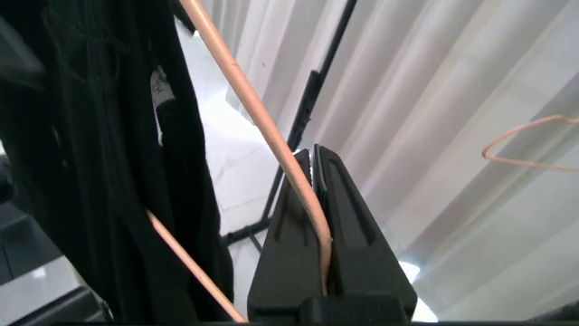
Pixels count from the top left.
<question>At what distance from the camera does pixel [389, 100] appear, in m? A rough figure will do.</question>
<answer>1.21 meters</answer>
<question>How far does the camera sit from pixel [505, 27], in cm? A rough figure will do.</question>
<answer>85 centimeters</answer>
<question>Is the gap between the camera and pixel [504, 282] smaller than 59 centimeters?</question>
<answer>nope</answer>
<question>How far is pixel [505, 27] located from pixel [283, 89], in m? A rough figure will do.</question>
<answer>1.08 meters</answer>
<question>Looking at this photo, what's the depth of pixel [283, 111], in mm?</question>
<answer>1760 millimeters</answer>
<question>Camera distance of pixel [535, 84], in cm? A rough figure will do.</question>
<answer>83 centimeters</answer>
